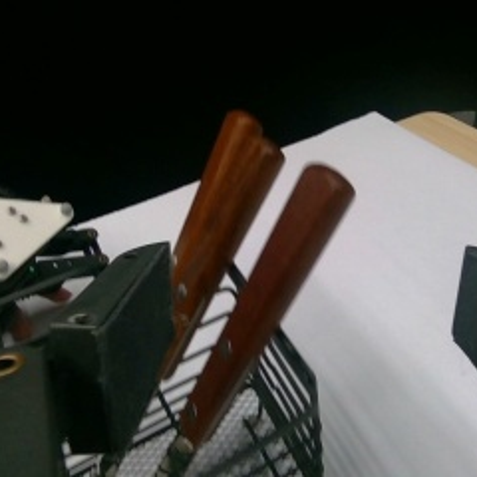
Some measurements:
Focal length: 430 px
> Because of the brown wooden handle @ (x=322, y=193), which side of the frame is the safe lane, left or right?
left
> Suppose someone pokes the brown wooden handle so it slides right in the picture; does it go away from the centre or toward the centre of the frame?
away from the centre
